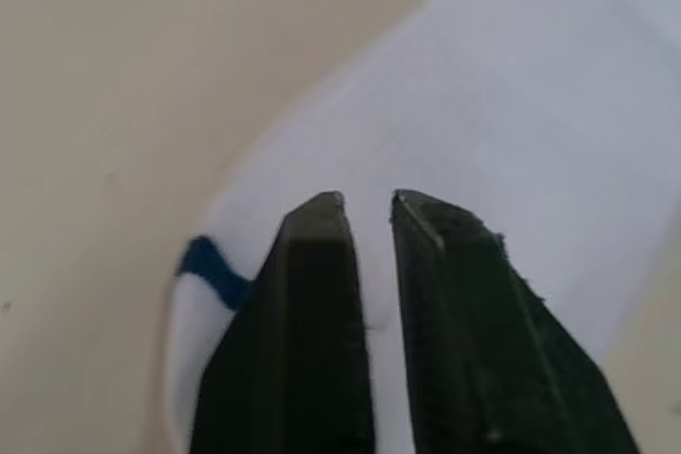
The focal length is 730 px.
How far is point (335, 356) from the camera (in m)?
0.066
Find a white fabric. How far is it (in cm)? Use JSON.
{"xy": [553, 97], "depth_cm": 17.7}
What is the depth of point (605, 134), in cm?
17.2
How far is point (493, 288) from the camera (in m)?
0.072
